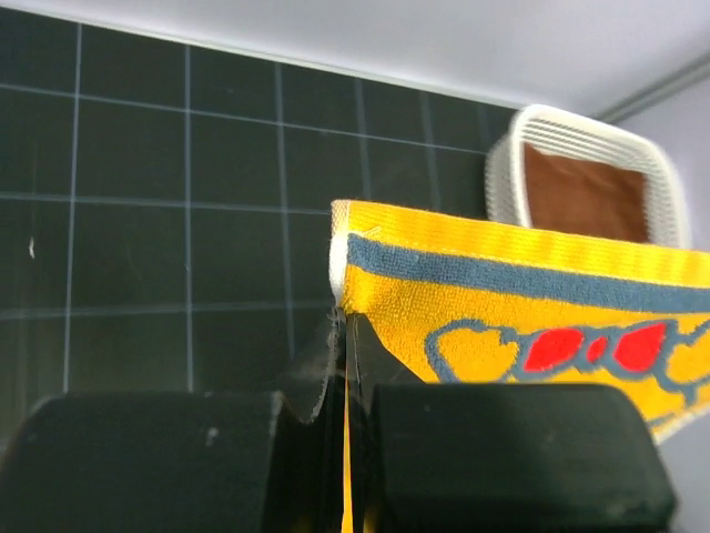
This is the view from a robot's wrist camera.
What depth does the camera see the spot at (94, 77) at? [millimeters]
442 mm
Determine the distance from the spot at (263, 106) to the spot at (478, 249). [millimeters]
432 mm
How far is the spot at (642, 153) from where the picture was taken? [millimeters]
702 mm
